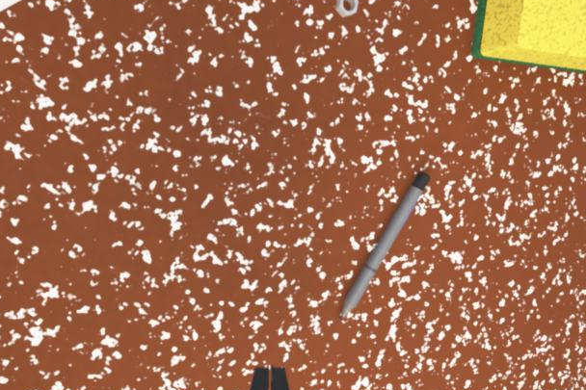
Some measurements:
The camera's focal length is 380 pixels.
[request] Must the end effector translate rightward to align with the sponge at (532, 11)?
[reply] yes
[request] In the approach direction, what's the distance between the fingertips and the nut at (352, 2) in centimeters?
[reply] 10.0 centimeters along the approach axis.
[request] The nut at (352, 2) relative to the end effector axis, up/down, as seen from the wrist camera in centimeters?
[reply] 14.3 centimeters up.
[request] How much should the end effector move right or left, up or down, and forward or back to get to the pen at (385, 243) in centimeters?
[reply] 6.6 centimeters to the right, 1.2 centimeters up and 9.8 centimeters forward in the gripper frame.
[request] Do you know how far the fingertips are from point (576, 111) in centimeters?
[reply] About 26.5 centimeters straight-line.
